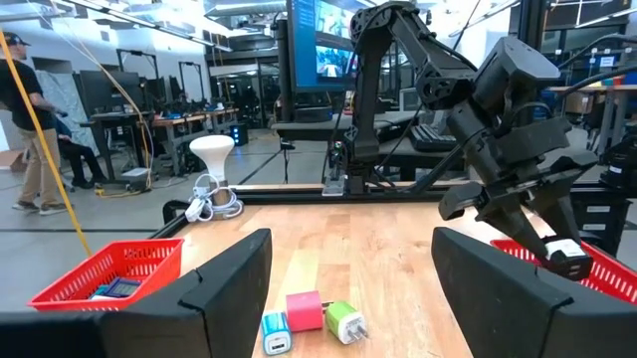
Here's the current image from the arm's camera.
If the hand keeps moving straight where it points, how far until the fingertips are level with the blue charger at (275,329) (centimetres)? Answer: Along the tool axis, the blue charger at (275,329) sits beyond the tool tip by 17.0cm.
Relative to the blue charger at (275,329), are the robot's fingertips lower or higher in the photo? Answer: The robot's fingertips are higher in the photo.
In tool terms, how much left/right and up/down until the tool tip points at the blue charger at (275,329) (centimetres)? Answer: The alignment correction needed for the blue charger at (275,329) in the gripper's own frame is 6.0cm to the left and 20.8cm down.
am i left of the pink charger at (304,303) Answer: no
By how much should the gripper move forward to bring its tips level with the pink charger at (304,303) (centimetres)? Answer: Depth-wise, along the approach, the pink charger at (304,303) lies in front of the fingers by 20.1cm.
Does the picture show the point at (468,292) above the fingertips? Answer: No.
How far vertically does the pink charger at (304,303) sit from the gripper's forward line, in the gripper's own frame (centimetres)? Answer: To bring the jaws onto the pink charger at (304,303) vertically in the wrist view, the gripper should travel 20.0cm down.
